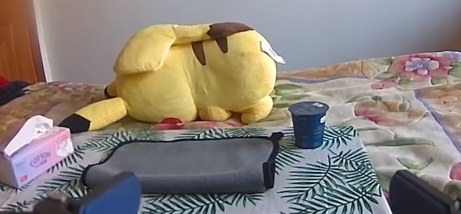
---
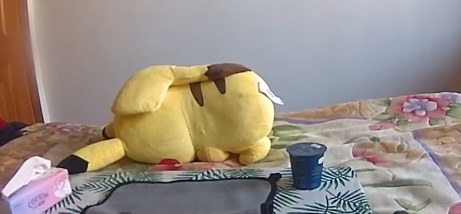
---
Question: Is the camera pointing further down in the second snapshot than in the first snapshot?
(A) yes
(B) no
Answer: (B) no

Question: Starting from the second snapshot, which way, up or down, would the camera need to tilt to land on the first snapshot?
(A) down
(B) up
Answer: (A) down

